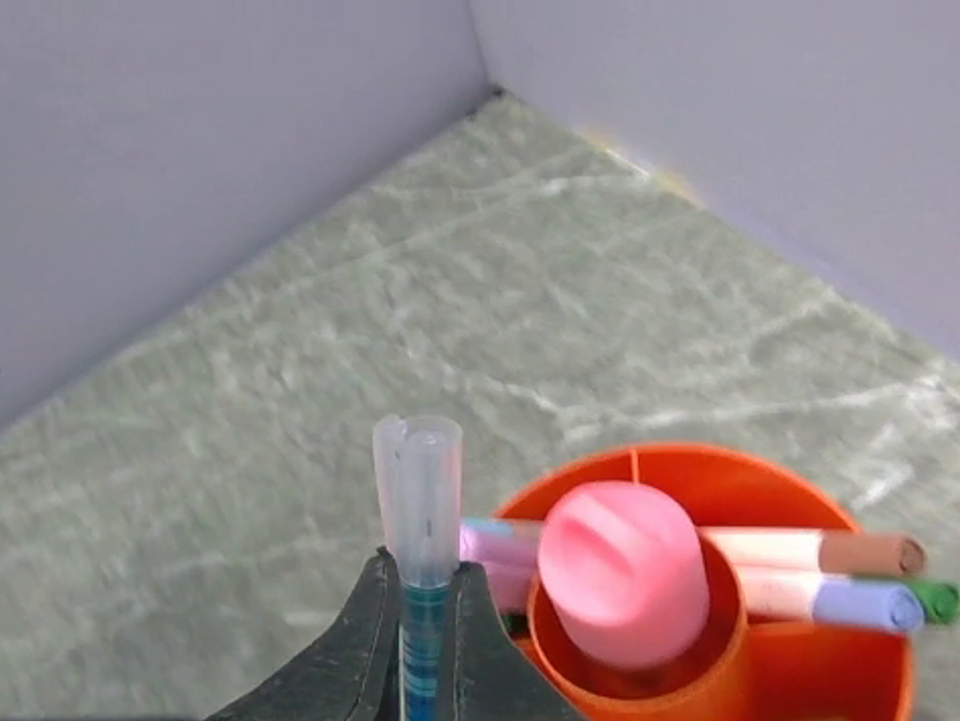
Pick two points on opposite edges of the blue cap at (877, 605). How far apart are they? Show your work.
True size ≈ 3.0 cm
Edges: (816, 597), (922, 611)
Size in the image = √((922 − 816)² + (611 − 597)²) = 107 px
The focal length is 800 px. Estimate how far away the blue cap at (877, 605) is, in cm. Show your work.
Depth = focal length × true size ÷ size in the image = 800 × 3.0 ÷ 107 = 22.4 cm
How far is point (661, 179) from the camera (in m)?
0.513
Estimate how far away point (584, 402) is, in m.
0.434
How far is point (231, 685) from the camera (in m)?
0.409
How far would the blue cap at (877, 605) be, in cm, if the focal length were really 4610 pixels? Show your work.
Depth = focal length × true size ÷ size in the image = 4610 × 3.0 ÷ 107 = 129.3 cm
